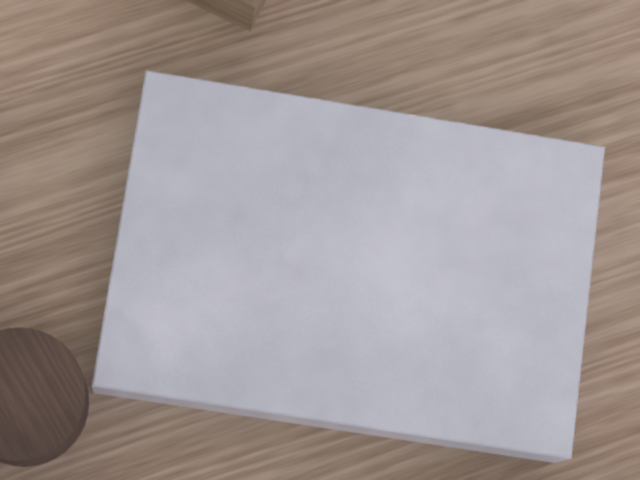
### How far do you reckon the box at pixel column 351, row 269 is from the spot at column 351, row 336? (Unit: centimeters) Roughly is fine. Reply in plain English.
The segment joining the box at pixel column 351, row 269 and the spot at column 351, row 336 has a length of 3 centimeters.

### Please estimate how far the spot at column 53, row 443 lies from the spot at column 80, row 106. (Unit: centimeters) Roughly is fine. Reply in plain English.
distance from the spot at column 53, row 443 to the spot at column 80, row 106 is roughly 16 centimeters

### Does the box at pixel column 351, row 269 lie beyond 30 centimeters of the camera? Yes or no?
yes

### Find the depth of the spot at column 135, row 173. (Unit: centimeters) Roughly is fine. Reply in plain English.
The camera sees the spot at column 135, row 173 at a depth of 71 centimeters.

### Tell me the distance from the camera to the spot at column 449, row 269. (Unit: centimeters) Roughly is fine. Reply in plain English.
From the look of it, the spot at column 449, row 269 is 71 centimeters from the camera.

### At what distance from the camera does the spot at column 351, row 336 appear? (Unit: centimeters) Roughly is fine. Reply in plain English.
The estimated depth of the spot at column 351, row 336 from the camera is 70 centimeters.

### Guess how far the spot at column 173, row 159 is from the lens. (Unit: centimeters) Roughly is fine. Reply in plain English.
The spot at column 173, row 159 lies at roughly 71 centimeters from the camera.

